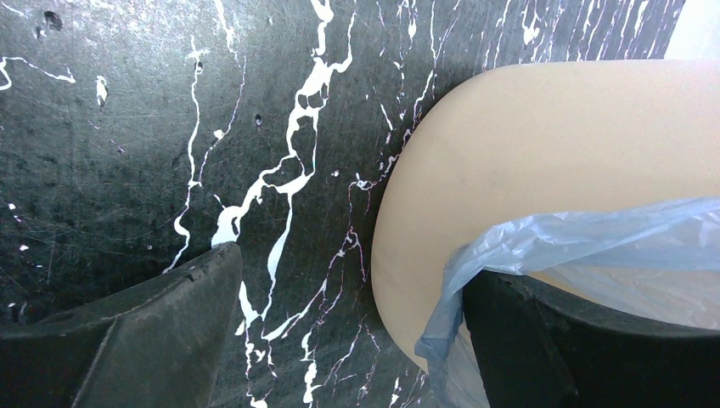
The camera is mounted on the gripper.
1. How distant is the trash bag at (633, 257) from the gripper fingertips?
94 mm
